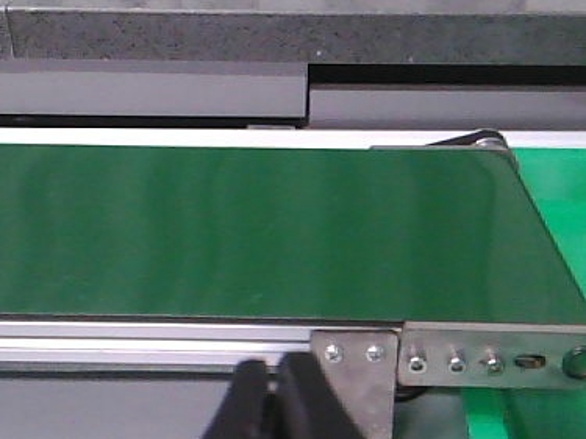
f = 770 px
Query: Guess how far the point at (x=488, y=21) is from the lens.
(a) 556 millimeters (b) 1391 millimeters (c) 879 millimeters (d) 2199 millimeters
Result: a
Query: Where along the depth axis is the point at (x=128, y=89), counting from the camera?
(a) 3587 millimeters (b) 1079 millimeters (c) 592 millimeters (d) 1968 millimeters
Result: c
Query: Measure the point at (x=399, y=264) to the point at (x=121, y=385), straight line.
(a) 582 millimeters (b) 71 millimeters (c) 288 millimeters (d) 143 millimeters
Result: d
